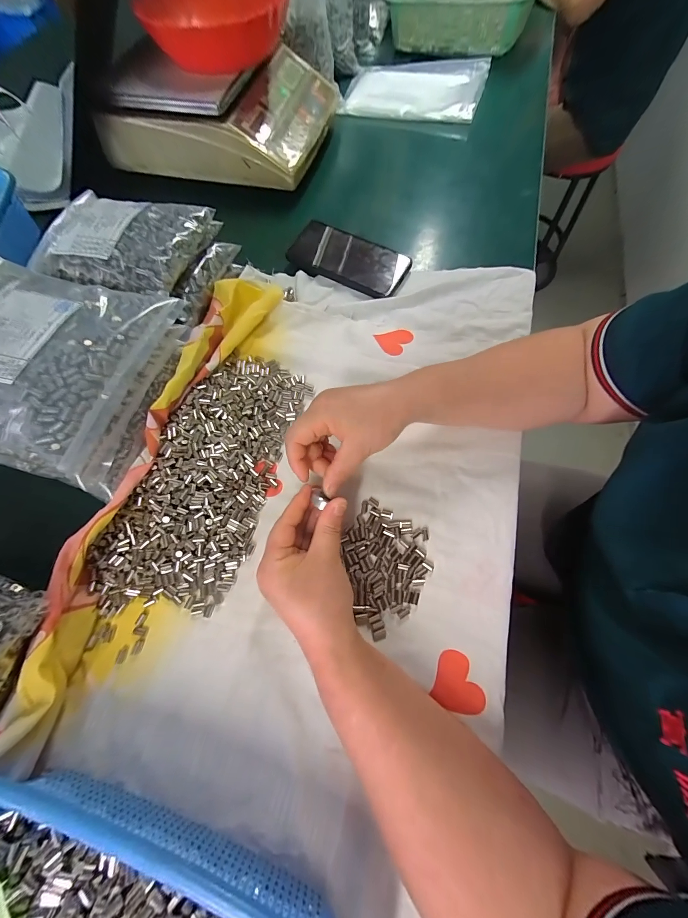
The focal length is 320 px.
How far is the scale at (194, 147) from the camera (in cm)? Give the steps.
Edges: (113, 167), (334, 88)
Physical span across the line of sight ~ 38.1 cm
Span in pixels = sqrt((334 - 113)**2 + (167 - 88)**2) = 235 px
Depth = focal length * physical span / span in pixels = 320 * 38.1 / 235 = 51.9 cm
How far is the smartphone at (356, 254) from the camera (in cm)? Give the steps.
Edges: (294, 240), (403, 282)
Physical span across the line of sight ~ 16.0 cm
Span in pixels = sqrt((403 - 294)**2 + (282 - 240)**2) = 117 px
Depth = focal length * physical span / span in pixels = 320 * 16.0 / 117 = 43.8 cm
